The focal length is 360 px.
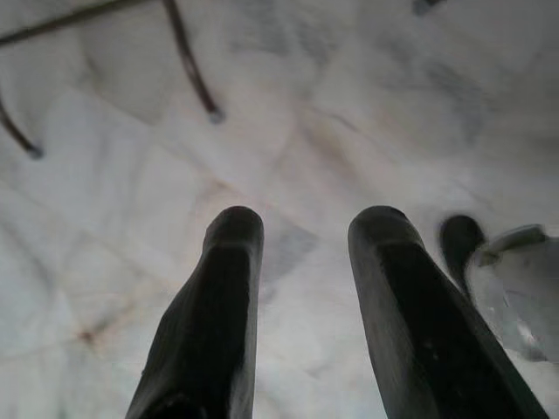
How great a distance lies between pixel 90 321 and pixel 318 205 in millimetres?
577

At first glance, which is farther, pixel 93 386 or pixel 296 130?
pixel 93 386

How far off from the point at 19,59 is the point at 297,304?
2.757 ft

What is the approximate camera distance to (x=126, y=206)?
76.1cm

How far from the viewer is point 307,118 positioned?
2.061 feet

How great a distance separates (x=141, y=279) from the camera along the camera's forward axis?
0.754m

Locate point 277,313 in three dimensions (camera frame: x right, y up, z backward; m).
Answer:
(-0.010, -0.195, -0.662)

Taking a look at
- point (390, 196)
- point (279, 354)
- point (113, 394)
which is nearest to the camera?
point (390, 196)

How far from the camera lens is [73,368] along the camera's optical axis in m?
0.815

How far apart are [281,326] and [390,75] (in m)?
0.478

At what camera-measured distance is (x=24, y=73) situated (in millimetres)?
832

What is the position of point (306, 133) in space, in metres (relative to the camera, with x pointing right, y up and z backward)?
(0.041, 0.130, -0.630)

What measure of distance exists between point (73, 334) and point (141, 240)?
28.8 centimetres

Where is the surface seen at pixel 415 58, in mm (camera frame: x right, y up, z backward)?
(215, 243, -584)

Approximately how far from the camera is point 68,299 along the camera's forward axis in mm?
811

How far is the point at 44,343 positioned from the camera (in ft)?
2.741

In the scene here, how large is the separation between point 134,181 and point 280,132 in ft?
1.111

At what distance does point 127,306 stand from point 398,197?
595 millimetres

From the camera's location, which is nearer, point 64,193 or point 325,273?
point 325,273

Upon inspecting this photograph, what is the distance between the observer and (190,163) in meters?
0.703

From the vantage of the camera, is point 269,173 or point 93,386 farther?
point 93,386

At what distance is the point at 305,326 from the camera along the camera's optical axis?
0.649 metres

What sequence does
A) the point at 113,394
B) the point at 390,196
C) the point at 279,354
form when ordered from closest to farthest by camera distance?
the point at 390,196 → the point at 279,354 → the point at 113,394
